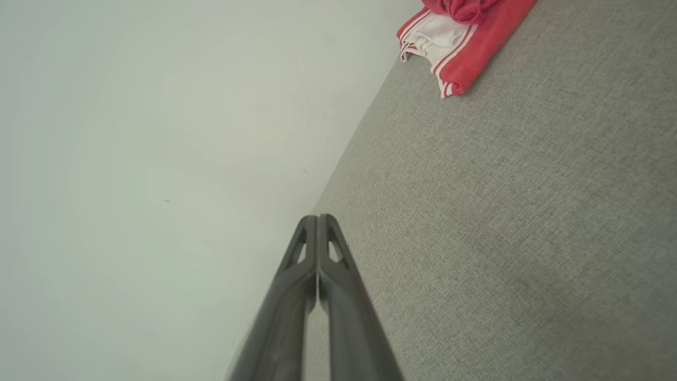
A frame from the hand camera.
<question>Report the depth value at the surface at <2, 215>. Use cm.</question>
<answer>59.8 cm</answer>
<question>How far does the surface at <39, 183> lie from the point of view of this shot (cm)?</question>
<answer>58.5 cm</answer>
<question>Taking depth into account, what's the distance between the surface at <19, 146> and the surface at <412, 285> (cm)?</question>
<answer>77.8 cm</answer>
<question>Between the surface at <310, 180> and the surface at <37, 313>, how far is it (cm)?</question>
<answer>80.9 cm</answer>
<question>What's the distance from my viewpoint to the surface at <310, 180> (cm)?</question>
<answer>65.9 cm</answer>
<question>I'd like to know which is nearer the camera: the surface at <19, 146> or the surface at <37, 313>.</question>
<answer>the surface at <19, 146></answer>
